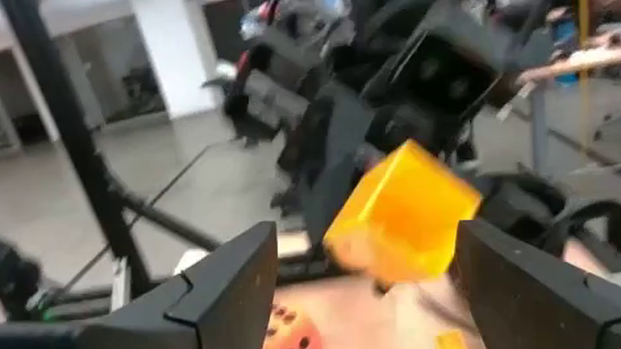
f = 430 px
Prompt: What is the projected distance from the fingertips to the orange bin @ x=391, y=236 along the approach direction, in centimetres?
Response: 2.2 cm

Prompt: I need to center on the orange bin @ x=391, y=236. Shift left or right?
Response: Right

